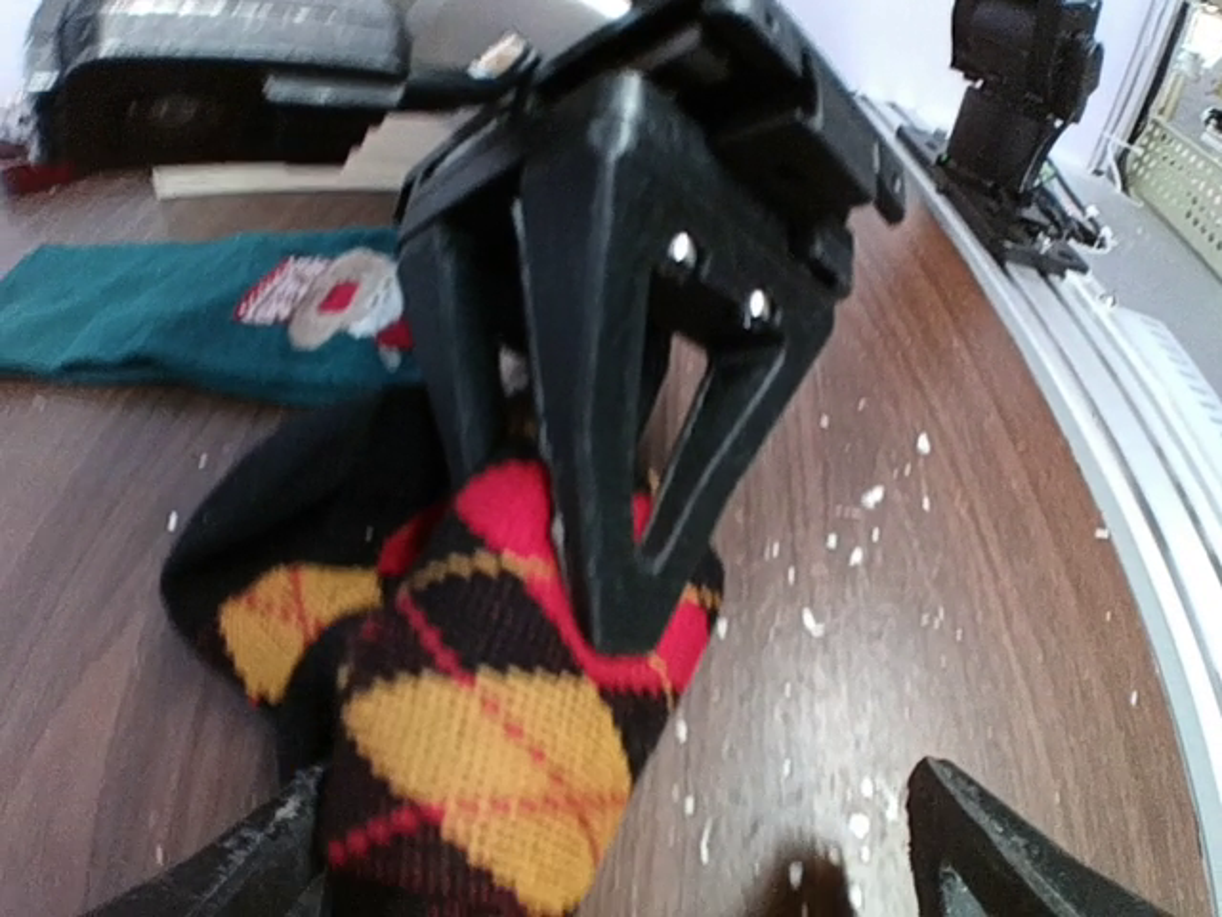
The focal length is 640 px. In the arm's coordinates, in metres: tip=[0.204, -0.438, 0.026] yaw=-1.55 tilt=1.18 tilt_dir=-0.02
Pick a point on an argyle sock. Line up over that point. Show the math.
Argyle sock: pixel (493, 746)
Spot straight below the gripper: (634, 805)
Offset right in the image ≈ -0.020 m
Offset up in the image ≈ 0.000 m
Image right, in the arm's axes = (cos(yaw), sin(yaw)) = (cos(-1.55), sin(-1.55)) = (0.021, -1.000)
Image up, in the arm's axes = (-sin(yaw), cos(yaw)) = (1.000, 0.021)
Move = offset right × image right + offset up × image up = -0.020 × (0.021, -1.000) + 0.000 × (1.000, 0.021) = (0.000, 0.020) m
Target = tip + move = (0.204, -0.438) + (0.000, 0.020) = (0.204, -0.418) m
Distance to move = √(0.000² + 0.020²) = 0.02000 m
Already lined up (within 0.02 m)? 0.02000 ≥ 0.02, so no
